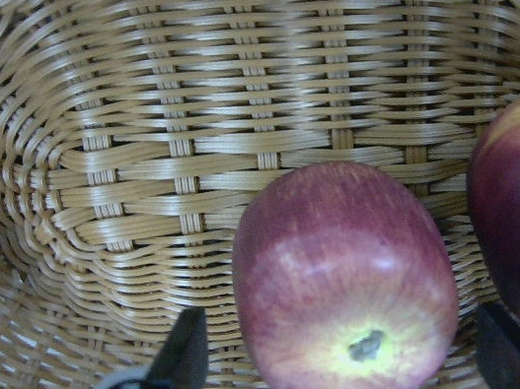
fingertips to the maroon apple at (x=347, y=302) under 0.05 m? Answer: yes
